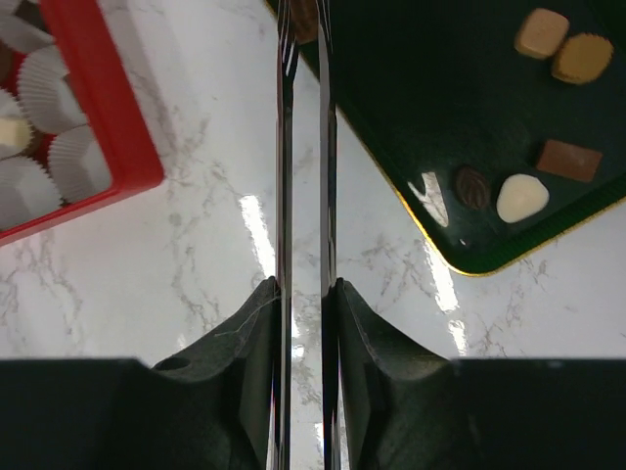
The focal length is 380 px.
If the gripper moved left, as seen from its wrist camera, would that carry it toward the paper cup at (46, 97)?
Answer:
yes
Cropping away the half of the image without the paper cup, which half would be kept, right or left?
Answer:
left
